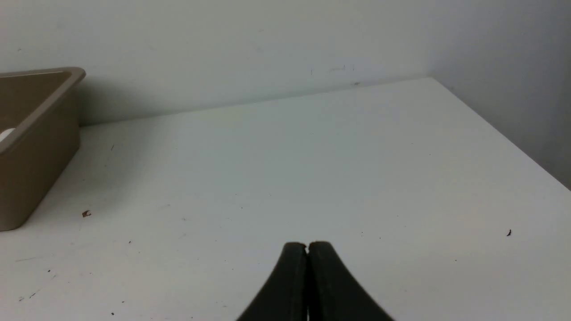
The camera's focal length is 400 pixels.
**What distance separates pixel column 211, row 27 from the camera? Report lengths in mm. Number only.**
526

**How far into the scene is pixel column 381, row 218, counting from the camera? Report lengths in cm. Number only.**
36.1

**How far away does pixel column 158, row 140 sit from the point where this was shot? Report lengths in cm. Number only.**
51.6

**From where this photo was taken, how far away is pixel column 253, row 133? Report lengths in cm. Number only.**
50.8

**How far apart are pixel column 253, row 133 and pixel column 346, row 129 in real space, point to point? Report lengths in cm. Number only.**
11.6

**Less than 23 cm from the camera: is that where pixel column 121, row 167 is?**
No.

